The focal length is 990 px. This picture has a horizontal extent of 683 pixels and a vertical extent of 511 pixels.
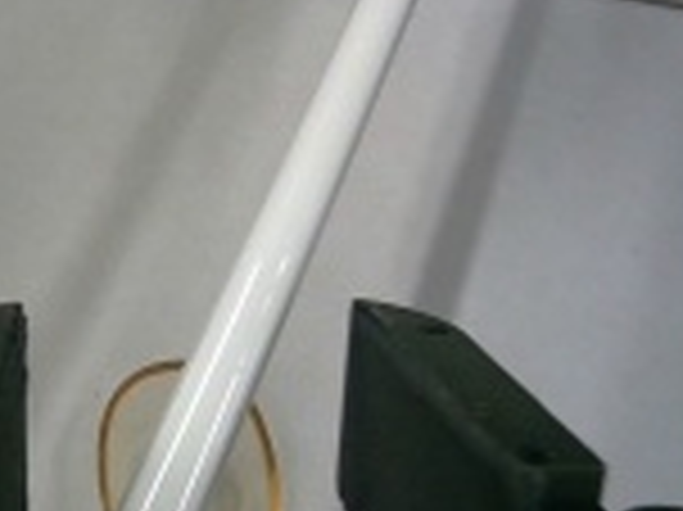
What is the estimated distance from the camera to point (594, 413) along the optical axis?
170 millimetres

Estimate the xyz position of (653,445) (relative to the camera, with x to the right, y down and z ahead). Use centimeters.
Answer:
(4.7, 3.0, 16.9)

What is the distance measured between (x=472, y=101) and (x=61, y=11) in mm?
81

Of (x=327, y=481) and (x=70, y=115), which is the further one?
(x=70, y=115)

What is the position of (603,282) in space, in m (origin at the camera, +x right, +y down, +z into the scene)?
(0.042, 0.005, 0.180)

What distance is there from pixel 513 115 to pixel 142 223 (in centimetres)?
7.1

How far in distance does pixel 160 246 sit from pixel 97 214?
0.044 ft

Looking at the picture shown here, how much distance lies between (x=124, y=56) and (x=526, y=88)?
75 mm

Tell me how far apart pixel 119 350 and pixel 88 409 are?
1.2cm

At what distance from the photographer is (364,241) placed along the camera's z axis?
178 mm

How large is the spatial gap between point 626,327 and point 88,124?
100mm

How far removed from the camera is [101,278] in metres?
0.169

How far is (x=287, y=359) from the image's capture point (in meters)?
0.167

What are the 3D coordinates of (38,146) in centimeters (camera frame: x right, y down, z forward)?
(-5.7, -2.1, 17.9)

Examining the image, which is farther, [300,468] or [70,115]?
[70,115]

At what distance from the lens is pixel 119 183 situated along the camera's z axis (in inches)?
6.99

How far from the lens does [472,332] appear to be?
173 mm

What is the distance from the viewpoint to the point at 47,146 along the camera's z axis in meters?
0.179

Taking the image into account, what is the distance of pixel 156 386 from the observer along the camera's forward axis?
16.2cm

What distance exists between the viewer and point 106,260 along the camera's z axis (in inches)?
6.73
